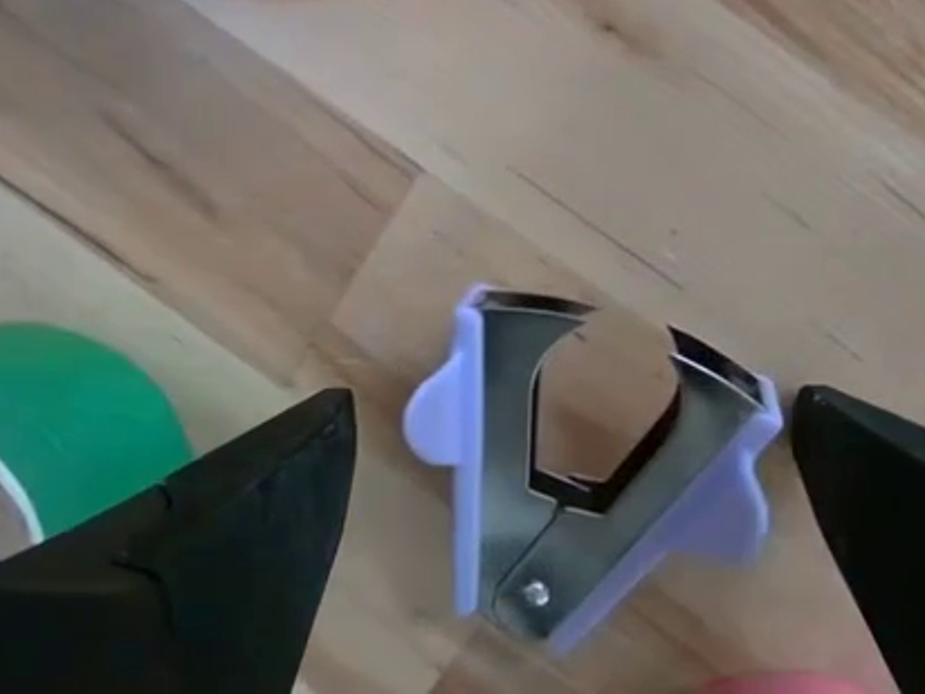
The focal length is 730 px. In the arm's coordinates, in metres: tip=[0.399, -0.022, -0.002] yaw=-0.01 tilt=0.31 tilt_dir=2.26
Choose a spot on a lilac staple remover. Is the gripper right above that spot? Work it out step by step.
Lilac staple remover: at (510, 475)
Spot straight below the gripper: (594, 399)
Gap right in the picture: about -0.010 m
Gap up in the picture: about -0.006 m
Picture right, in the arm's axes = (cos(yaw), sin(yaw)) = (cos(-0.01), sin(-0.01)) = (1.000, -0.010)
Picture up, in the arm's axes = (-sin(yaw), cos(yaw)) = (0.010, 1.000)
Move = gap right * picture right + gap up * picture up = -0.010 * (1.000, -0.010) + (-0.006) * (0.010, 1.000) = (-0.010, -0.006) m
New position = tip + move = (0.399, -0.022) + (-0.010, -0.006) = (0.389, -0.028) m
Distance to move = sqrt((-0.010)^2 + (-0.006)^2) = 0.012 m
Lined up (within 0.02 m)? 0.012 < 0.02, so yes
